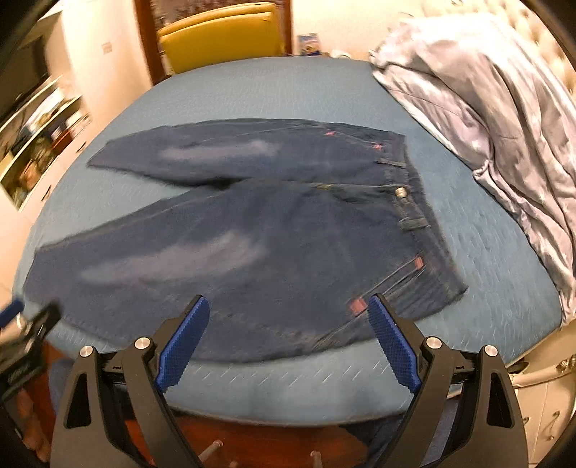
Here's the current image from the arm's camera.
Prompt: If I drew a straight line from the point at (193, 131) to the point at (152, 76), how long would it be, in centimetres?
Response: About 250.6 cm, straight-line.

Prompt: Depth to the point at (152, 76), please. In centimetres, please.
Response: It's 173.5 cm away.

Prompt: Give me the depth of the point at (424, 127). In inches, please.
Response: I'd say 20.4 in.

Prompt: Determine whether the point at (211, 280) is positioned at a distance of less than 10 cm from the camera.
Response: No.

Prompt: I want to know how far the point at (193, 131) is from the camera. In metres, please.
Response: I'd say 0.471 m.

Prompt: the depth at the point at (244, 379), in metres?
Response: Estimated at 0.205 m.

